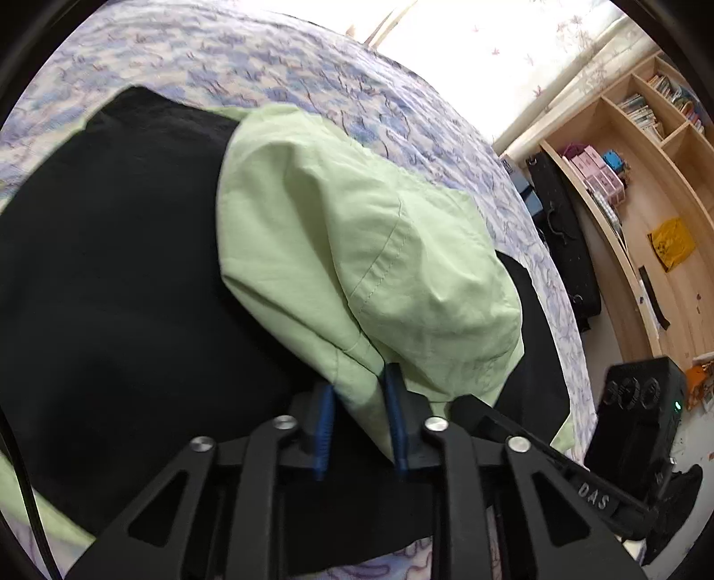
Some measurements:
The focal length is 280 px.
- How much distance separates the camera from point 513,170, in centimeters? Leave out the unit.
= 108
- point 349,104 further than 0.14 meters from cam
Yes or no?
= yes
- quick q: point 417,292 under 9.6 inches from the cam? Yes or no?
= yes
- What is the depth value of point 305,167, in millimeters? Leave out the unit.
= 112
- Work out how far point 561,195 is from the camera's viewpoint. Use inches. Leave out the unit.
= 33
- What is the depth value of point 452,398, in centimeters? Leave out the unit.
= 13
